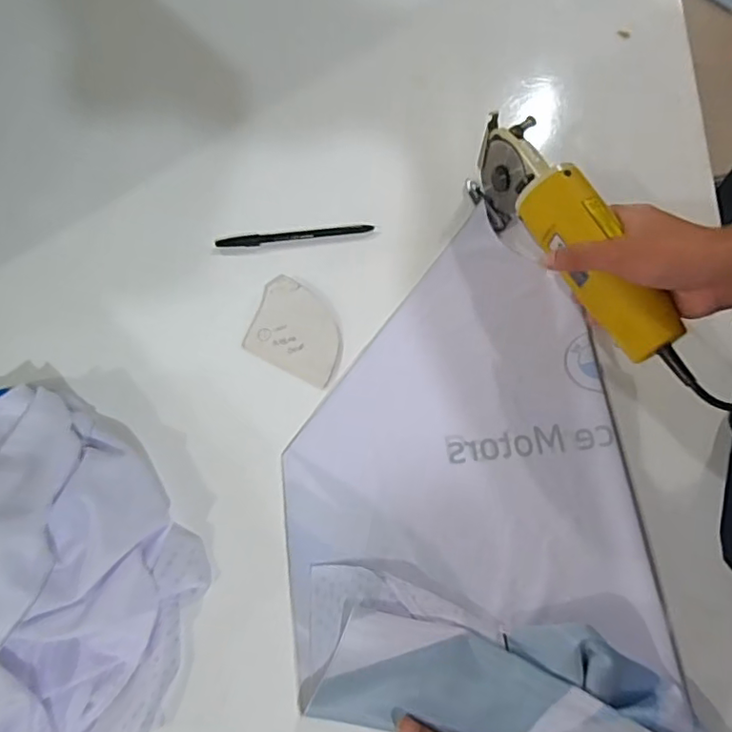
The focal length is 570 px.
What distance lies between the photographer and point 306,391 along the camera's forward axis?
483 millimetres

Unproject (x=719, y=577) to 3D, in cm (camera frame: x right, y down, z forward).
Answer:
(27.7, 16.6, 44.5)

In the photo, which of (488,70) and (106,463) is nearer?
(106,463)

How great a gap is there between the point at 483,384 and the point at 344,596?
211 mm

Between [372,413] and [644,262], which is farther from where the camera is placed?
[372,413]

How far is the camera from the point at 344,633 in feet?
1.355

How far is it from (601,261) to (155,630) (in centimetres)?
42.4

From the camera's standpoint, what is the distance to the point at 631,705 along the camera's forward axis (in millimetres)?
401

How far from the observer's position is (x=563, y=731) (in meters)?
0.388

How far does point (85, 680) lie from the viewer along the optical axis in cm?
39.1

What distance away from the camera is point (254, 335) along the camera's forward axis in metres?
0.497

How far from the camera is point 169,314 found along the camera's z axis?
0.504 meters

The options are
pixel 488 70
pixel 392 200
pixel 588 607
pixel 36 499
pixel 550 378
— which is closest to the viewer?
pixel 36 499

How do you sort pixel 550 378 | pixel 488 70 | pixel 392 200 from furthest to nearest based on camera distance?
pixel 488 70 → pixel 392 200 → pixel 550 378

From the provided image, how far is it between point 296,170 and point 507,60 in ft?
0.954

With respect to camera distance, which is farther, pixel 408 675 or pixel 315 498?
pixel 315 498

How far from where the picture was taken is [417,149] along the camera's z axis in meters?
0.599

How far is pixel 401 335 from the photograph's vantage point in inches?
20.01

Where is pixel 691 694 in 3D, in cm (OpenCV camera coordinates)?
(24.3, 24.5, 42.2)

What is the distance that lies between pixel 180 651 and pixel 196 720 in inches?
1.79

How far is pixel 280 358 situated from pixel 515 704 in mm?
317

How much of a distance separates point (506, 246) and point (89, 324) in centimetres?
38.6

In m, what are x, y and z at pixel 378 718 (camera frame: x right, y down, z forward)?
(0.009, 0.245, 0.394)
